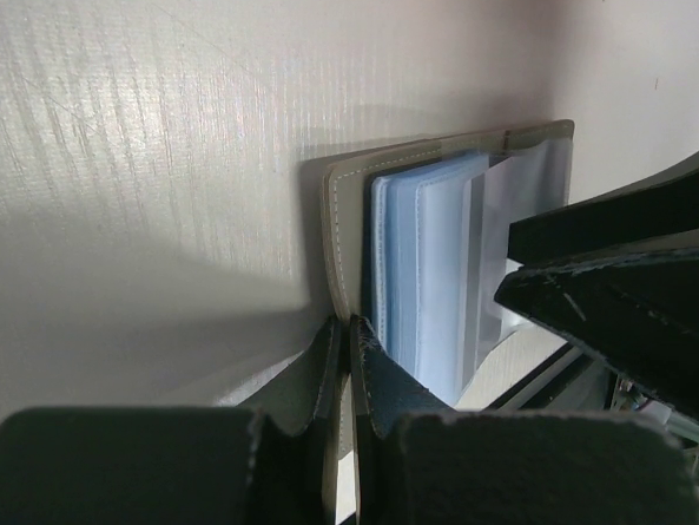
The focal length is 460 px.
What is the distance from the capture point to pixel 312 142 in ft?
0.425

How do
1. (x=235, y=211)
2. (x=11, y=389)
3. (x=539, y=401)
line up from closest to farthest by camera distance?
(x=11, y=389), (x=235, y=211), (x=539, y=401)

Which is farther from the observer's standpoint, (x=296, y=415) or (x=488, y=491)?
(x=296, y=415)

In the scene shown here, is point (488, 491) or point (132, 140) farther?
point (132, 140)

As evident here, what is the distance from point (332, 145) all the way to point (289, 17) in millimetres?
35

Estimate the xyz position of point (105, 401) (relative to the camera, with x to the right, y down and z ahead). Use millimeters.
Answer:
(-58, 33, 107)

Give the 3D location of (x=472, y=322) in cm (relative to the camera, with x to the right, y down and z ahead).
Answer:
(4.9, 2.4, 18.6)

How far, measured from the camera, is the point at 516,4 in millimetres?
180

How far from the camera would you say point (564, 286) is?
15.6cm

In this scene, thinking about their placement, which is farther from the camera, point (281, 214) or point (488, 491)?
point (281, 214)

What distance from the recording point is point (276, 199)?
126 millimetres

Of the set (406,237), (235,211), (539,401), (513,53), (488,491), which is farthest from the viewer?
(539,401)

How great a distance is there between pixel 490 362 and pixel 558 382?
0.123 m

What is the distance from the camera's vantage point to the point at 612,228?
0.185 m

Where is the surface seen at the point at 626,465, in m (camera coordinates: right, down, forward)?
(0.019, 0.014, 0.031)

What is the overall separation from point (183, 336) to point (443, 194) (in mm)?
90

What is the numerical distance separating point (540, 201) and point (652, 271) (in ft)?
0.269

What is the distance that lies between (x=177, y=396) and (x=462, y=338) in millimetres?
109

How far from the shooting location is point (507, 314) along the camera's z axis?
21.2cm

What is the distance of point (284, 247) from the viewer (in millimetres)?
132

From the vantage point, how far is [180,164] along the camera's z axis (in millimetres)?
106

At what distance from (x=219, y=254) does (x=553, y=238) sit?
0.141m

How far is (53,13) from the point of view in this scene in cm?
8.3
